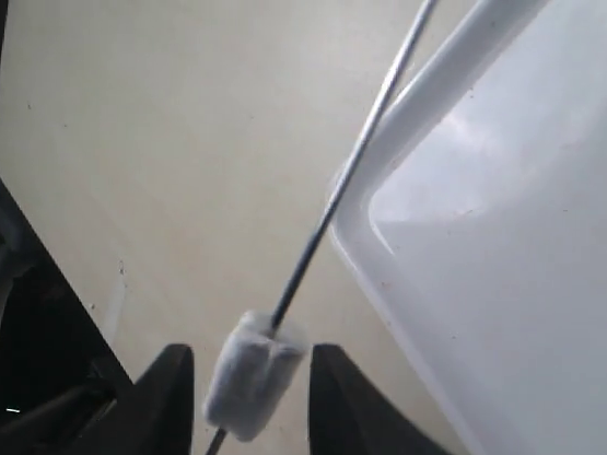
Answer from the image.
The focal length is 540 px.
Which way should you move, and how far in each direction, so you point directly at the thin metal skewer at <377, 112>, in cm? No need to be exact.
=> right: 6, up: 4
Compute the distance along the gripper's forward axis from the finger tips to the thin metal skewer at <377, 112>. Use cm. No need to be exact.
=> 16
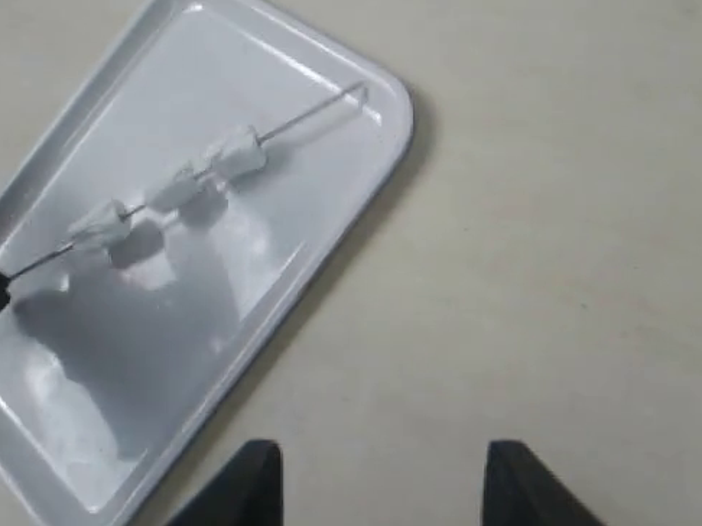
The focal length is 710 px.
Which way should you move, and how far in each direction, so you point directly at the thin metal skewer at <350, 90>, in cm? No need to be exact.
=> left: 2, up: 5
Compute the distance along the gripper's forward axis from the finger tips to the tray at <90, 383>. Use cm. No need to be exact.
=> 23
